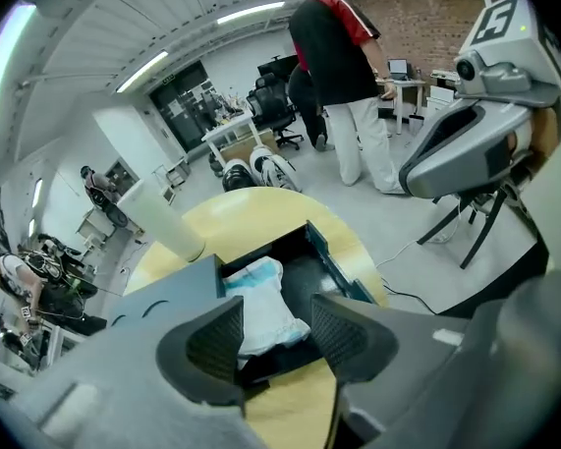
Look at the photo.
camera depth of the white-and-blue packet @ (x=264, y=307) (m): 0.14
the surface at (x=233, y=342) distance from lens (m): 0.08
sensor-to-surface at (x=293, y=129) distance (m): 2.83
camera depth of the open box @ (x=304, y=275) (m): 0.19
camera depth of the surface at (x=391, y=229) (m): 0.95
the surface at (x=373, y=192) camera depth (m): 1.20
